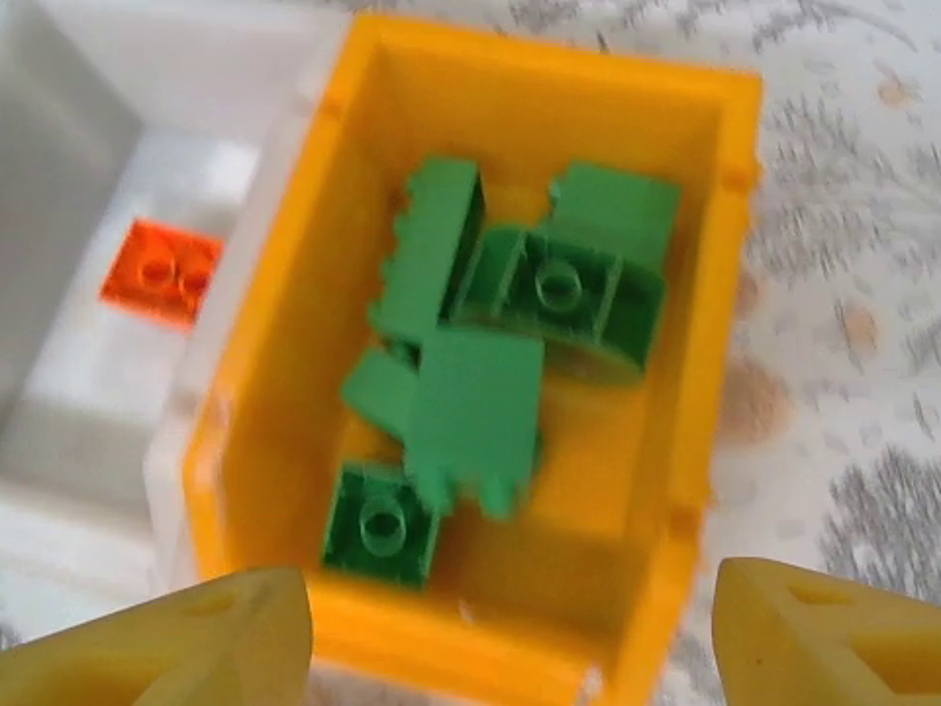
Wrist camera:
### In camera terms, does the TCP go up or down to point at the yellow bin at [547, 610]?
Move the hand down.

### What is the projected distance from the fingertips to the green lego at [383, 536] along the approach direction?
Looks like 0.101 metres.

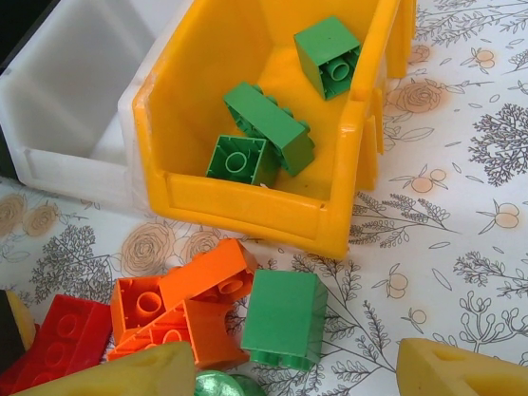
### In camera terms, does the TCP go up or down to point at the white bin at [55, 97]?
Move the hand up.

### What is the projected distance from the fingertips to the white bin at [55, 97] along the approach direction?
Looks like 0.209 metres.

